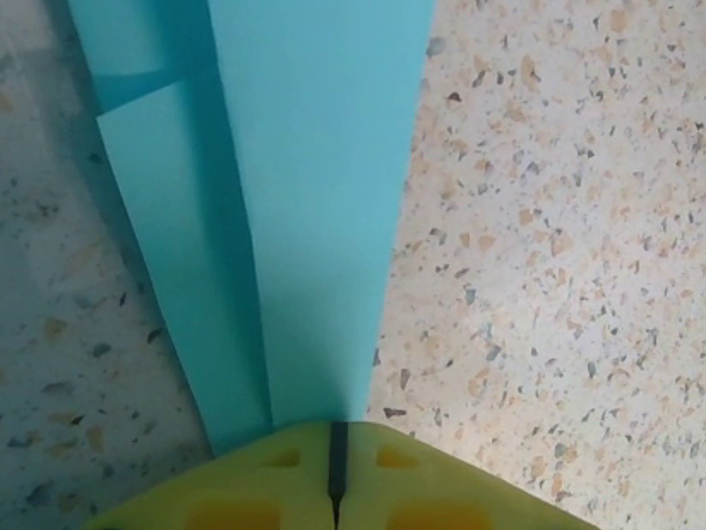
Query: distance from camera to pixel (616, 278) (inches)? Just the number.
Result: 5.0
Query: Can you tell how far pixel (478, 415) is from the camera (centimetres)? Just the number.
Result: 11.4
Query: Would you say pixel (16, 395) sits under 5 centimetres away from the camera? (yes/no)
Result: No
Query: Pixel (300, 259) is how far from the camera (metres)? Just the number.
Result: 0.083
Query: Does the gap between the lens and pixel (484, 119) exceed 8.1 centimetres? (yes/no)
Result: Yes
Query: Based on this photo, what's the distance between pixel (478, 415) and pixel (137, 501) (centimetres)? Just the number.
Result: 6.2
